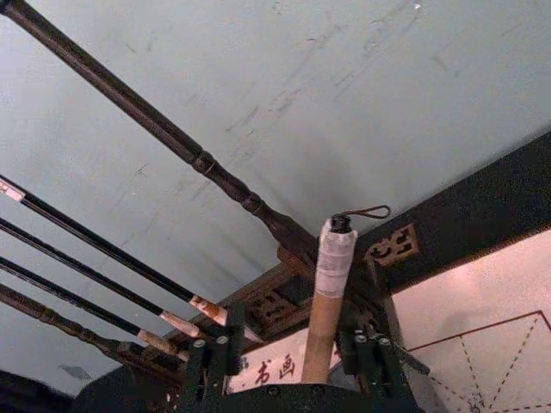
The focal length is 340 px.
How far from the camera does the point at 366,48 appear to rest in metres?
0.26

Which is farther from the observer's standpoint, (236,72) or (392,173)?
(392,173)

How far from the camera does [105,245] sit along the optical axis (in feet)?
0.78

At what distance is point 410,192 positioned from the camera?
1.121ft

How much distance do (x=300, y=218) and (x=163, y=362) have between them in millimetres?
216

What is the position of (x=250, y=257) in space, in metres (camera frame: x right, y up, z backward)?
(-0.029, -0.065, -0.433)

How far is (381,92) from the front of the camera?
11.02 inches

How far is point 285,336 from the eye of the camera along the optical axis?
36.6 cm

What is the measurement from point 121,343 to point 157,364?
0.145ft

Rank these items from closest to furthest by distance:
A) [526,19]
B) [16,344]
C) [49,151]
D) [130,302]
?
[526,19]
[49,151]
[130,302]
[16,344]

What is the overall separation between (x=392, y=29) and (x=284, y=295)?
223 millimetres

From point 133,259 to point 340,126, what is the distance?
20.5 centimetres

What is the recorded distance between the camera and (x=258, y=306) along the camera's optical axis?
29.1 cm

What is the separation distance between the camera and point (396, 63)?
264 mm

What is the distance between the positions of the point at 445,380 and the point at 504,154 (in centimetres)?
20.5

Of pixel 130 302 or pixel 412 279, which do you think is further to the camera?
pixel 130 302

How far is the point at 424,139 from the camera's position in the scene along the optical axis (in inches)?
11.96

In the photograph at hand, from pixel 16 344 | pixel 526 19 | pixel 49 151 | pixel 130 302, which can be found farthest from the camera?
pixel 16 344

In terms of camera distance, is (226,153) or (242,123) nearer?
(242,123)

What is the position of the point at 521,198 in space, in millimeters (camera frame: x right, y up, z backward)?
(194, 7, -264)

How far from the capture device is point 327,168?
1.096ft

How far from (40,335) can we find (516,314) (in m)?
0.76

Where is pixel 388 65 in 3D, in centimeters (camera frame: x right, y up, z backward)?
(9.1, 11.1, -26.6)
